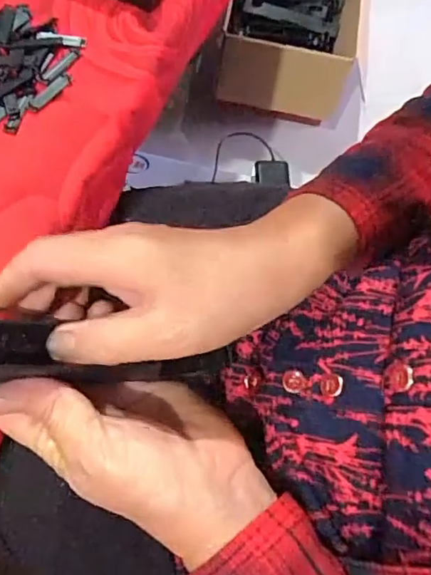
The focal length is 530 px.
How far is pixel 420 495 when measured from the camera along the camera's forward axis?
8.60 inches

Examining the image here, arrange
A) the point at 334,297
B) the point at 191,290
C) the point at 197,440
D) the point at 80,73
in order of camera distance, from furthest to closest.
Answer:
the point at 80,73 → the point at 334,297 → the point at 197,440 → the point at 191,290

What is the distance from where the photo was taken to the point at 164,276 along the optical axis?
230 mm

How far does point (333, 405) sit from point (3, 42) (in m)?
0.368

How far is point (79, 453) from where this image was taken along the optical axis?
0.241m

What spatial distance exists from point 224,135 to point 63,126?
648mm

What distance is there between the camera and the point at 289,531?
0.840 ft

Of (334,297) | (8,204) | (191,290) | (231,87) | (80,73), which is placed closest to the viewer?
(191,290)

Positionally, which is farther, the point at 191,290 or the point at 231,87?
the point at 231,87

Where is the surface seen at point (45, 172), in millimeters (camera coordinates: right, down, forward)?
(-127, -86, 376)

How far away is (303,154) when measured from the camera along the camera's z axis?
3.472ft

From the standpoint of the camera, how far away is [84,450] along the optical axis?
0.790ft

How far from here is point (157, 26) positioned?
0.447m

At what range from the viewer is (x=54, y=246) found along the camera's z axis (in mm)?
237

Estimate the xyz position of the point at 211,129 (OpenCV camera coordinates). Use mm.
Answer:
(-11, -303, 991)

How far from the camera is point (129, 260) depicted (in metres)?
0.231

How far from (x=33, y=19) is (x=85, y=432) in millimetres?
359

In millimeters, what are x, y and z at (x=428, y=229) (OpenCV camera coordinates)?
(108, -31, 285)

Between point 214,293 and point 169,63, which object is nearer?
point 214,293

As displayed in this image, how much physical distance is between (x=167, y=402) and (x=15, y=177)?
20.6cm

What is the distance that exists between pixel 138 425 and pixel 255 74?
2.673ft

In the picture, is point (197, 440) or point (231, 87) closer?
point (197, 440)

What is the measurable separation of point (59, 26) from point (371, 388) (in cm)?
36.8
